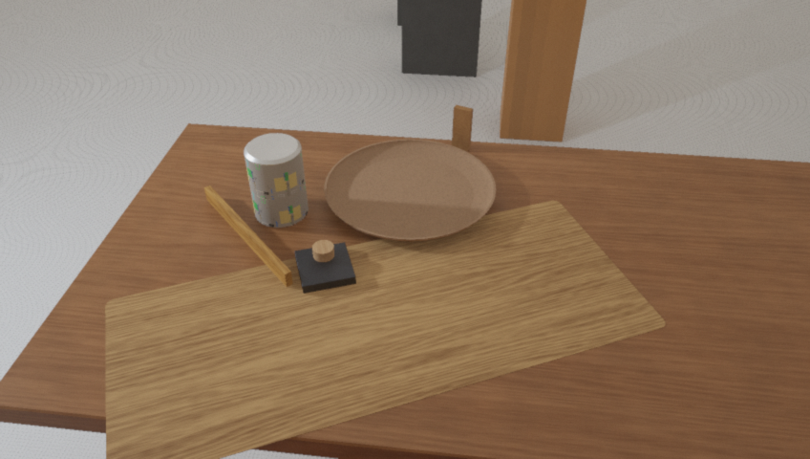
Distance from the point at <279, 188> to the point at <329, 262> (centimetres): 12 cm
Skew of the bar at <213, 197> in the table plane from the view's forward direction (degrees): 38 deg
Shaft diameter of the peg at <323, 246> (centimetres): 3 cm
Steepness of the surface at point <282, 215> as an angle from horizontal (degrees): 90 deg
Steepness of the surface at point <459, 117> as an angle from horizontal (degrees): 90 deg
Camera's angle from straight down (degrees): 51 deg
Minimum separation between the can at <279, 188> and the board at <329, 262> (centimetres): 6 cm
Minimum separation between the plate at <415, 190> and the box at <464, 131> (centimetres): 2 cm
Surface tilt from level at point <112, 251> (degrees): 0 deg
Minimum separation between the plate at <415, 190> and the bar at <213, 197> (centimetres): 11 cm
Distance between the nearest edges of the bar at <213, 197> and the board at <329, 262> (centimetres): 1 cm
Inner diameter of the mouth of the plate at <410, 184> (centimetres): 24 cm
